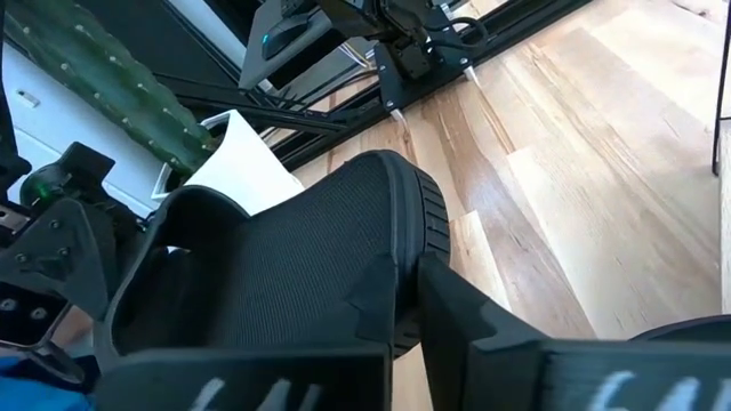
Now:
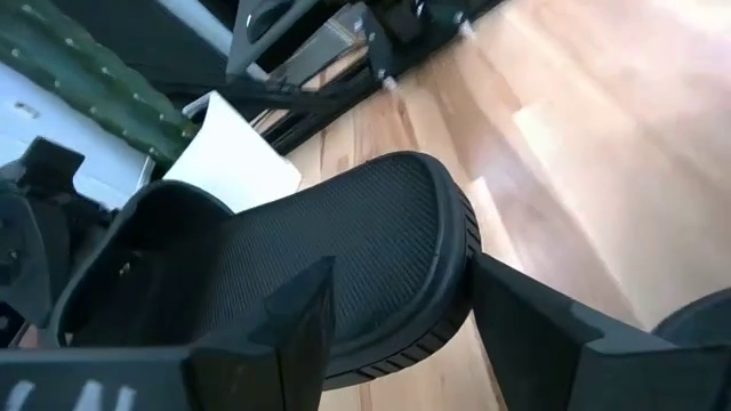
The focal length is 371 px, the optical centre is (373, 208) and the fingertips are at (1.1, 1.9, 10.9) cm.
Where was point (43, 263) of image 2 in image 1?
[98, 262]
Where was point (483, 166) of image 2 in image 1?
[478, 199]
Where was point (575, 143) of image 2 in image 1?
[559, 187]
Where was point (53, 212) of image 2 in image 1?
[101, 216]
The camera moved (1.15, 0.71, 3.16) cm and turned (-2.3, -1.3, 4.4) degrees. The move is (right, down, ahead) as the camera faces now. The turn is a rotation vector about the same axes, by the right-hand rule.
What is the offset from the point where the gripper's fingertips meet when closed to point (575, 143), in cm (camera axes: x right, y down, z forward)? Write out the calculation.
Match in image 1: (559, 187)
Lens distortion: small, but the parallax is too slight for a reliable depth
Depth: about 27.7 cm
Right of the camera = (x - centre x) * depth / focal length = (575 - 373) * 27.7 / 371 = 15.1 cm
Down from the camera = (y - centre y) * depth / focal length = (143 - 208) * 27.7 / 371 = -4.9 cm
Offset = (right, down, depth) - fingertips = (15.1, -4.9, 27.7) - (1.1, 1.9, 10.9) = (14.0, -6.8, 16.8) cm
Would the fingertips close on that exact spot? no
